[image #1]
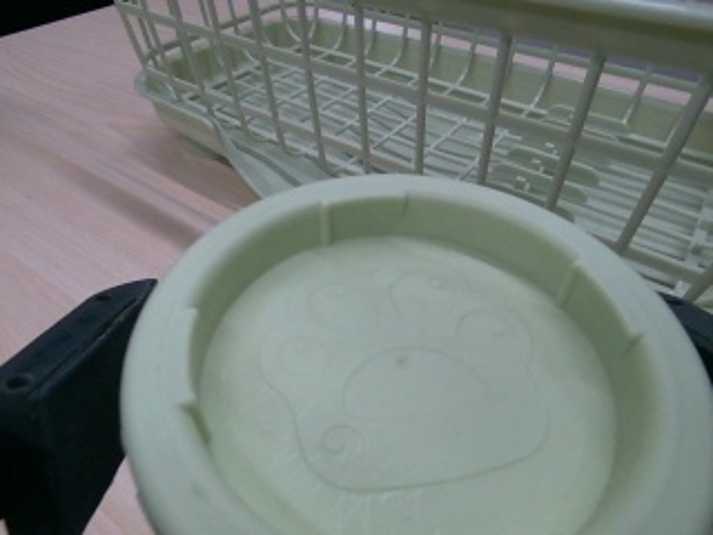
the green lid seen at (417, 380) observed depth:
2.9 inches
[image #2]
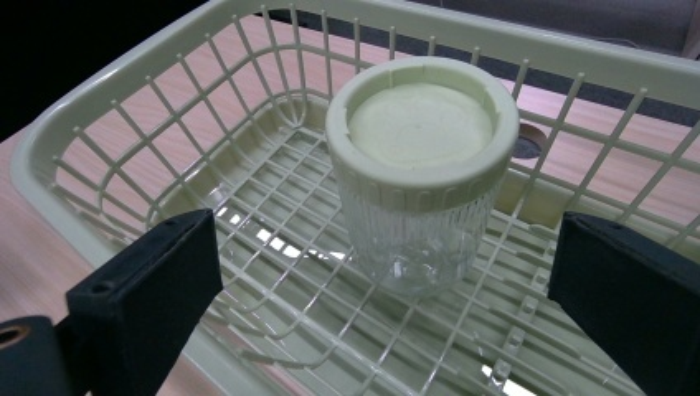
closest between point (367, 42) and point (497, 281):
Point (497, 281)
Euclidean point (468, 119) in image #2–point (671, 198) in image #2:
10.3 inches
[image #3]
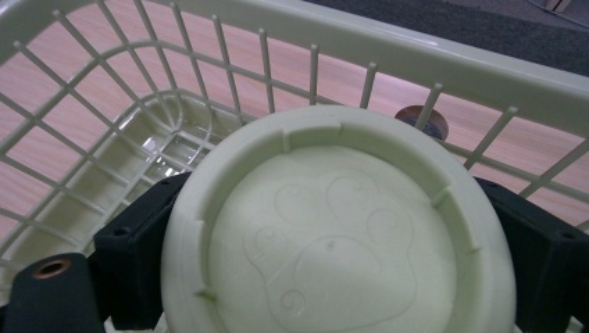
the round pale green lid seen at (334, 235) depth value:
3.0 inches
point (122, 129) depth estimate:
9.4 inches
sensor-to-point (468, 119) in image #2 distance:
6.1 inches
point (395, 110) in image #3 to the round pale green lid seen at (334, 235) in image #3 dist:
9.5 inches
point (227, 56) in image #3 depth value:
7.2 inches
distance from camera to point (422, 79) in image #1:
7.6 inches
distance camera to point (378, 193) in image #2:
5.3 inches
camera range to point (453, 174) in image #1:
11.9 inches
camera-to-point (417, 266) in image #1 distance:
3.5 inches
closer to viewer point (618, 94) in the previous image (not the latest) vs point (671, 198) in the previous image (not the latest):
Point (671, 198) in the previous image (not the latest)
